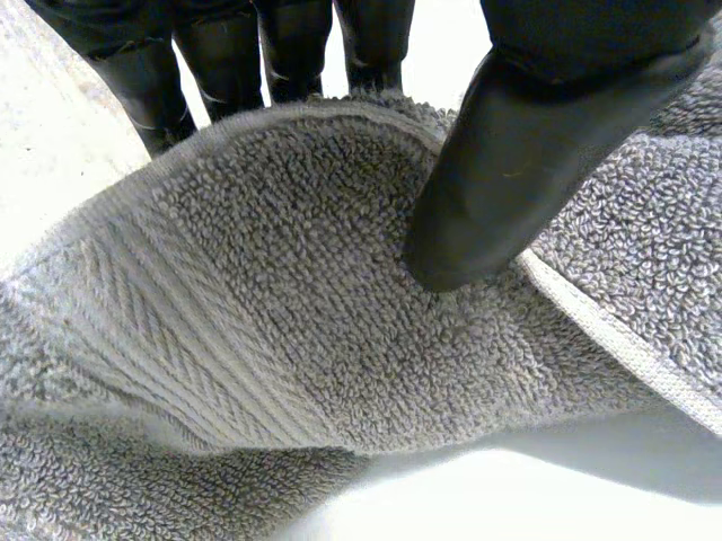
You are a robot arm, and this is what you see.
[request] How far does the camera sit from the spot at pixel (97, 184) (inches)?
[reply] 22.3 in.
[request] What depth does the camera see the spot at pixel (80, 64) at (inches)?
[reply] 20.8 in.
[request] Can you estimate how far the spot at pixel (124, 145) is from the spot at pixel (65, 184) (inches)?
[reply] 3.5 in.
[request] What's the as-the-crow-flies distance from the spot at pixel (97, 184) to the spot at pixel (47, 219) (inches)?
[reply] 2.8 in.
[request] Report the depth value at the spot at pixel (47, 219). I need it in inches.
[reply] 20.9 in.
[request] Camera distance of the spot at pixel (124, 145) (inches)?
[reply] 22.9 in.
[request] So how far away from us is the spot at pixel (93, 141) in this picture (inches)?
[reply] 21.8 in.
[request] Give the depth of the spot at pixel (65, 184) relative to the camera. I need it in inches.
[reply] 21.2 in.
